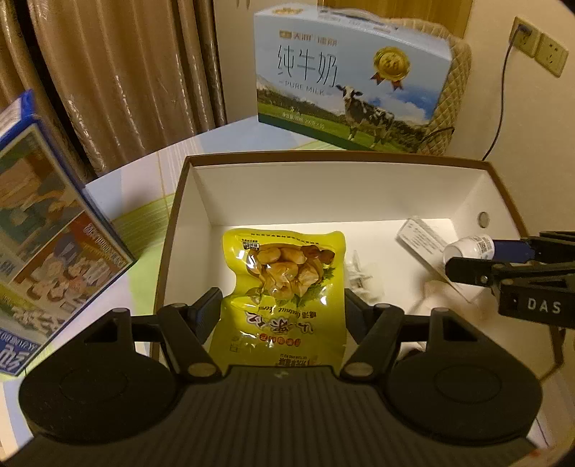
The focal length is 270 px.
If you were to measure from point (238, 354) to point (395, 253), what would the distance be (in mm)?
249

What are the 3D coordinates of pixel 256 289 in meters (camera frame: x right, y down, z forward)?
(-0.013, 0.033, 0.143)

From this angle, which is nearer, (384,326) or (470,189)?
(384,326)

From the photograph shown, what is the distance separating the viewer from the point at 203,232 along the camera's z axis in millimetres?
287

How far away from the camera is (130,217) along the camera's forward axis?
0.336 meters

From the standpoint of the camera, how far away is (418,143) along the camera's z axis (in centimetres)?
33.6

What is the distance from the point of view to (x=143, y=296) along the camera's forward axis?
27.5 cm

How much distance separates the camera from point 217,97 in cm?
120.1

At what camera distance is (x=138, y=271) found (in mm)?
293

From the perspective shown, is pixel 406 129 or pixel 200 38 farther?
pixel 200 38

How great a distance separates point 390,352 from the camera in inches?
2.58

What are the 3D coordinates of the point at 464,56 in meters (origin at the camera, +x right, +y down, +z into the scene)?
(0.494, -0.461, 0.479)

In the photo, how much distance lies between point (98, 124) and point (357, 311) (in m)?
1.408

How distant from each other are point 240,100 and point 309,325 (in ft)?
3.581

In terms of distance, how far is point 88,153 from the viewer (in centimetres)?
106.4

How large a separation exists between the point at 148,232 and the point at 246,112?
2.808ft

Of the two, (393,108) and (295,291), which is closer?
(295,291)

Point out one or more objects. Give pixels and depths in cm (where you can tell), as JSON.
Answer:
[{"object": "bottle", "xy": [467, 248], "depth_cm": 16.6}, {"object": "milk case", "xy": [352, 83], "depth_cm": 31.7}, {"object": "blue box", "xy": [47, 237]}, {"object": "yellow snack pouch", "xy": [284, 287], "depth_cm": 14.3}, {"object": "open brown box", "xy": [323, 158], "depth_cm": 24.3}]
